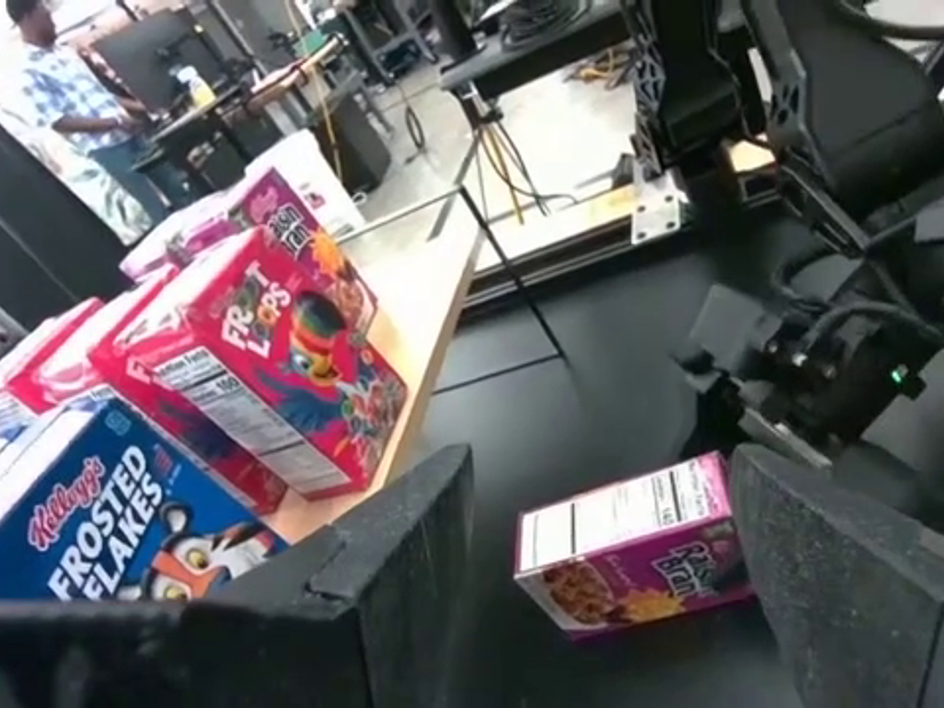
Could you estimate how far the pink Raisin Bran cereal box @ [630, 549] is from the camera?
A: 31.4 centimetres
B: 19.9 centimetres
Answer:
A
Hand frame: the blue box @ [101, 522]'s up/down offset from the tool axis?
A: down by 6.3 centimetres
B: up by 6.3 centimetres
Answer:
A
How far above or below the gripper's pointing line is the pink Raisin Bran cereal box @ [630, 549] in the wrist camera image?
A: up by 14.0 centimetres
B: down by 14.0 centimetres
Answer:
B
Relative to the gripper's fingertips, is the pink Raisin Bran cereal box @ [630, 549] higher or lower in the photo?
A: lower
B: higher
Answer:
A
